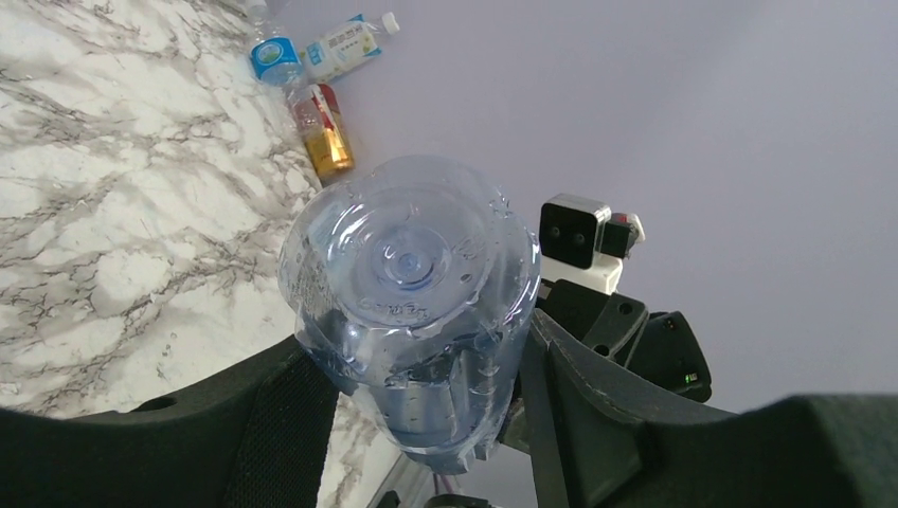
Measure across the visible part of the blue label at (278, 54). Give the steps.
Actual size ≈ 6.6 cm
Opposite edges: (252, 63), (294, 49)
Size in pixels = √((294 - 252)² + (63 - 49)²) = 44 px
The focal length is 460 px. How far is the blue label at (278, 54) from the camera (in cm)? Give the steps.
Distance = focal length · actual size / size in pixels = 460 · 6.6 / 44 = 69.0 cm
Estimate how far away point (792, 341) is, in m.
0.659
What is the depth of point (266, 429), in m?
0.082
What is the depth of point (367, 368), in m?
0.106
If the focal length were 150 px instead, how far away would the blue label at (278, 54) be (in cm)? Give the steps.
Distance = focal length · actual size / size in pixels = 150 · 6.6 / 44 = 22.5 cm
